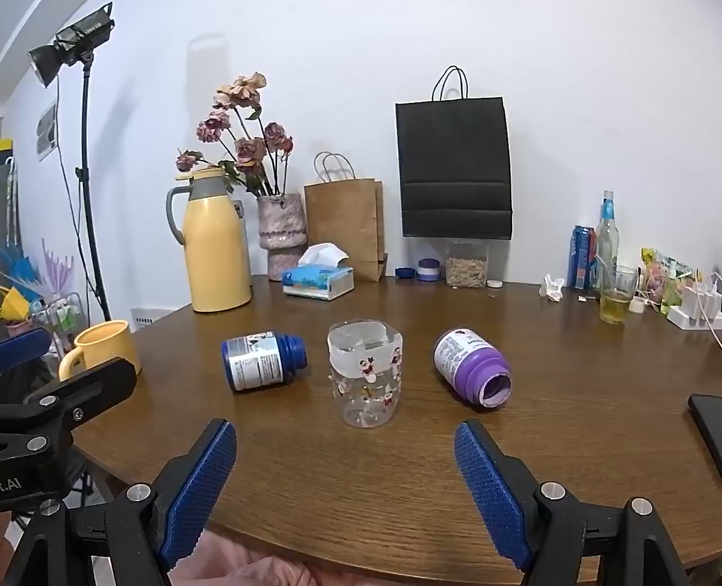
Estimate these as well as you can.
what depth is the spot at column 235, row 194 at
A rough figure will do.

Around 36 inches

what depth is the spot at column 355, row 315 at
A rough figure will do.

Around 25 inches

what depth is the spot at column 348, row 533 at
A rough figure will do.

Around 8 inches

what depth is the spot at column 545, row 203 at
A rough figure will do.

Around 30 inches

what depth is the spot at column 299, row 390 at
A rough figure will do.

Around 15 inches

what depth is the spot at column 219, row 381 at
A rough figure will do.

Around 16 inches

